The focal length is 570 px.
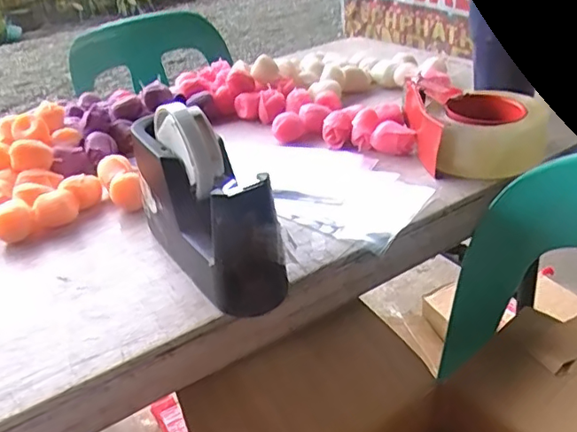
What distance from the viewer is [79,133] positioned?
0.70 metres

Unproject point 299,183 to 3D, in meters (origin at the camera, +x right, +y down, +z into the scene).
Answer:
(0.011, -0.033, 0.585)

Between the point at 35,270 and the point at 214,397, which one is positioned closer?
the point at 214,397

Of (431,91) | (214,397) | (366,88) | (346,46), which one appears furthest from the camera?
(346,46)

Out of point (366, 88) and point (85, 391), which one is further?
point (366, 88)

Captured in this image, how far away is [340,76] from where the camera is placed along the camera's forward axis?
0.82 m

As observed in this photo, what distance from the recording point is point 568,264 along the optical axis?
1.52 metres

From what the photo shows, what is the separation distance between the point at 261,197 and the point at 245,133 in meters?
0.37

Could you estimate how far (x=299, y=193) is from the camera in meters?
0.56

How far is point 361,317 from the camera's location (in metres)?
0.51

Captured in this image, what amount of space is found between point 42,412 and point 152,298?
11.2 cm

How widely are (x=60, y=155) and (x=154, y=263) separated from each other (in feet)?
0.80

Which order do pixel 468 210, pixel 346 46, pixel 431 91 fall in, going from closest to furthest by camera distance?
pixel 468 210 → pixel 431 91 → pixel 346 46

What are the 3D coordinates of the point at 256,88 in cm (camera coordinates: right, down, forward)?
(-4.5, -17.9, 79.9)

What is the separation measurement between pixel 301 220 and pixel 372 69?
380 millimetres

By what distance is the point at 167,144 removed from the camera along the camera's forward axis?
45.2cm

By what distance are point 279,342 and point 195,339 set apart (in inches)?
3.28

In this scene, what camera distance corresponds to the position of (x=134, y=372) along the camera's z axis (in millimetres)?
399

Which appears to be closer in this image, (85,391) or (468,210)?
(85,391)

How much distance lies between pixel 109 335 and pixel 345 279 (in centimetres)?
19.5

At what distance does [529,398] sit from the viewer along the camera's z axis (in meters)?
0.48

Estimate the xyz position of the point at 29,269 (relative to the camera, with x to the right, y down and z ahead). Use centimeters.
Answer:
(-22.7, 4.7, 49.9)

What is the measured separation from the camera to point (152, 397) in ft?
1.35
